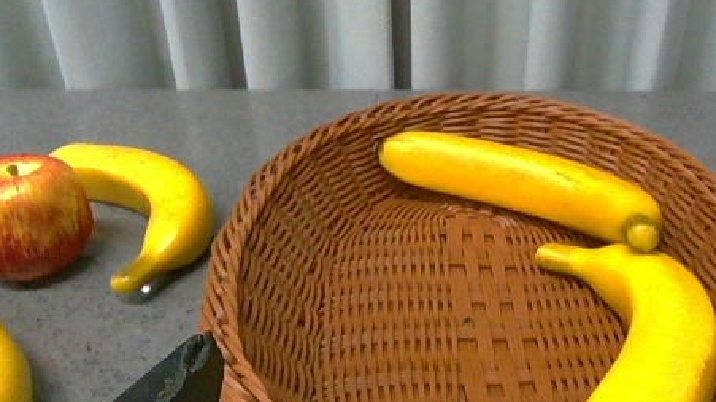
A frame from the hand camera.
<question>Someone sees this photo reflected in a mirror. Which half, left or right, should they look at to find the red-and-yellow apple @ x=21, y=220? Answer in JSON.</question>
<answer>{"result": "right"}</answer>
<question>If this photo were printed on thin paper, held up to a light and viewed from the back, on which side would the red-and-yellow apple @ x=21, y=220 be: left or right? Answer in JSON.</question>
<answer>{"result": "right"}</answer>
